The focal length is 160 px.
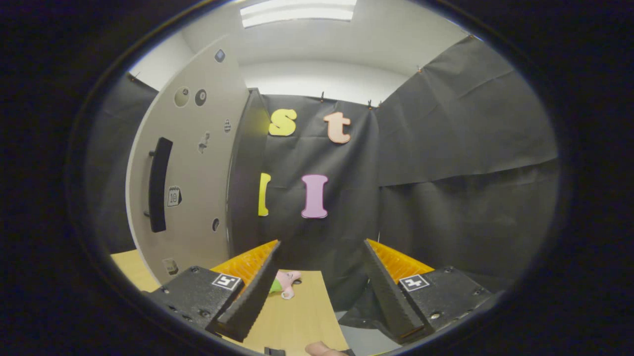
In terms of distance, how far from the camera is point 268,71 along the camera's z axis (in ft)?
4.126

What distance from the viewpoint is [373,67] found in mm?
1348

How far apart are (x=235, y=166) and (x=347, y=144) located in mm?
749

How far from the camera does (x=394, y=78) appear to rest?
4.408 ft

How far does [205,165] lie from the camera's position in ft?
1.091

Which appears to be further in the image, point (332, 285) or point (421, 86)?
point (332, 285)

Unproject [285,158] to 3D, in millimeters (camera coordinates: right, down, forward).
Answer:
(-227, -182, 982)

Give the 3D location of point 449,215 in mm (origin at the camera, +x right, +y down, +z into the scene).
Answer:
(532, 150, 512)

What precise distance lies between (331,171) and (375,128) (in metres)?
0.494

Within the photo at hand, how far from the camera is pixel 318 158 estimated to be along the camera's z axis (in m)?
0.997

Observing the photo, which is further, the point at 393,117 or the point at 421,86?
the point at 393,117

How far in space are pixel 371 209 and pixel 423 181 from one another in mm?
396

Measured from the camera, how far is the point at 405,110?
76.8 centimetres

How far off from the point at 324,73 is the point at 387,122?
0.958 m

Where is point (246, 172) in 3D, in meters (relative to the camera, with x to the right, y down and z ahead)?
(-0.288, -0.051, 0.575)

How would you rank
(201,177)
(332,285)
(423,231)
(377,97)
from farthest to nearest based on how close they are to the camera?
(377,97) > (332,285) > (423,231) > (201,177)

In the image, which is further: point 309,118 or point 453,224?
point 309,118

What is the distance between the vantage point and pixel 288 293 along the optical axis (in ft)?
1.672

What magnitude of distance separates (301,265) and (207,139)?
0.933m

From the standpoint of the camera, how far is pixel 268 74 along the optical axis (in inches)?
49.29

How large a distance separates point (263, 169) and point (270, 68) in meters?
1.404

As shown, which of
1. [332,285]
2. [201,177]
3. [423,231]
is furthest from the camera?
[332,285]

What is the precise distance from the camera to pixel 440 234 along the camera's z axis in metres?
0.535
